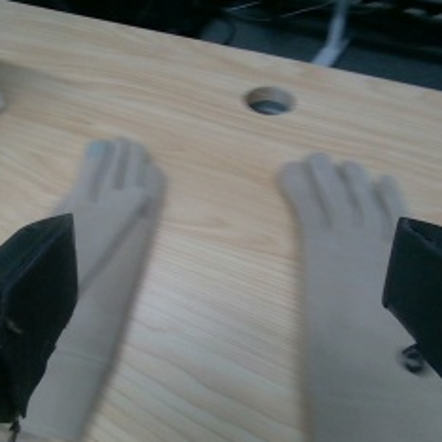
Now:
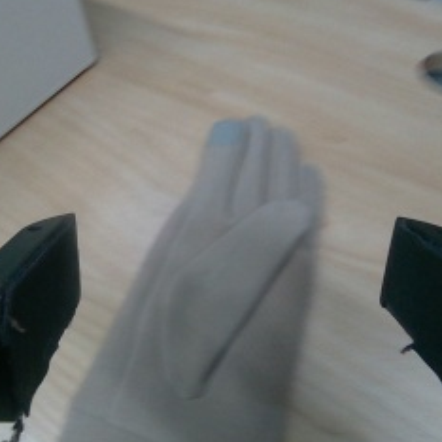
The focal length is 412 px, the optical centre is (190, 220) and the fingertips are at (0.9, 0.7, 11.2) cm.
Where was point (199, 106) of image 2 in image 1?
[81, 134]
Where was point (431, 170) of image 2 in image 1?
[242, 165]
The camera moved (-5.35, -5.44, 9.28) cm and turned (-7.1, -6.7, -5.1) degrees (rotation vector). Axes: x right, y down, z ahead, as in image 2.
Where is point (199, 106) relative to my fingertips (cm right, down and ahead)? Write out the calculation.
Same point in image 1: (81, 134)
Lens distortion: small
Corrected for the turn = (81, 134) rotated by (7.1, 6.7, 5.1) degrees = (139, 74)
Parallax in x = 139 - 199 = -60 px
Pixels from centre = 139 - 190 = -51 px
Depth = (focal length * move right - pixels from centre * move ahead) / parallax = (412 * (-5.35) - (-51) * 9.28) / (-60) = (-2204.2 - (-473.28)) / (-60) = -1730.92 / (-60) = 28.8 cm
Right of the camera = (x - centre x) * depth / focal length = (199 - 190) * 28.8 / 412 = 0.6 cm
Down from the camera = (y - centre y) * depth / focal length = (106 - 220) * 28.8 / 412 = -8.0 cm
Offset = (right, down, depth) - fingertips = (0.6, -8.0, 28.8) - (0.9, 0.7, 11.2) = (-0.3, -8.7, 17.6) cm
If I closed now, would that point be between the fingertips? no
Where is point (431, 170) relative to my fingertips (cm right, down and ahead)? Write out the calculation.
Same point in image 1: (242, 165)
Lens distortion: small
Corrected for the turn = (242, 165) rotated by (7.1, 6.7, 5.1) degrees = (301, 117)
Parallax in x = 301 - 431 = -130 px
Pixels from centre = 301 - 190 = 111 px
Depth = (focal length * move right - pixels from centre * move ahead) / parallax = (412 * (-5.35) - 111 * 9.28) / (-130) = (-2204.2 - 1030.08) / (-130) = -3234.28 / (-130) = 24.9 cm
Right of the camera ~ 14.8 cm
Down from the camera ~ -3.0 cm
Offset = (right, down, depth) - fingertips = (14.8, -3.0, 24.9) - (0.9, 0.7, 11.2) = (13.9, -3.7, 13.7) cm
If I closed now, would that point be between the fingertips? no
